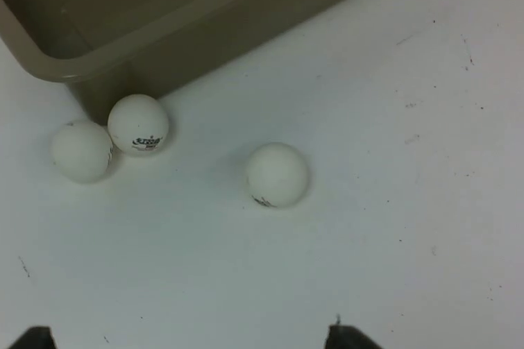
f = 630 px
which direction does the taupe-brown bin at <89, 10> need to be dragged to reach the white table tennis ball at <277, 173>, right or left?
A) right
B) left
A
Hey, in this wrist-cam shot, is the taupe-brown bin at <89, 10> down or up from the white table tennis ball?
A) down
B) up
B
Would the robot find the white table tennis ball too wide for its fingers, which open to 0.085m?
A) Yes
B) No
B
